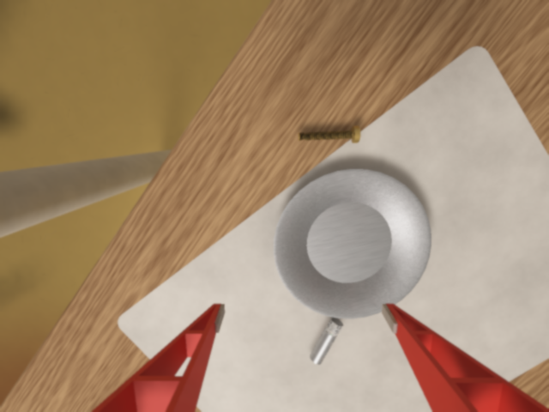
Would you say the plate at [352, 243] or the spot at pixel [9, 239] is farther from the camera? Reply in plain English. The spot at pixel [9, 239] sits farther back.
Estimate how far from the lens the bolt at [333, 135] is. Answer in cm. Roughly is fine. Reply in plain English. Somewhere near 28 cm.
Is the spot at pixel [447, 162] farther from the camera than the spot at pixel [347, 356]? No.
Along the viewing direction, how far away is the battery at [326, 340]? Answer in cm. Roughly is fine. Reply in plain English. The depth is 32 cm.
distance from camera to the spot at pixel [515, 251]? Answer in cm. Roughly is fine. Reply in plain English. Estimated at 32 cm.
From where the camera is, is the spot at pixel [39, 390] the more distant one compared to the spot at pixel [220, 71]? No.
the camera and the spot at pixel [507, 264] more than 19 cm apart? Yes.
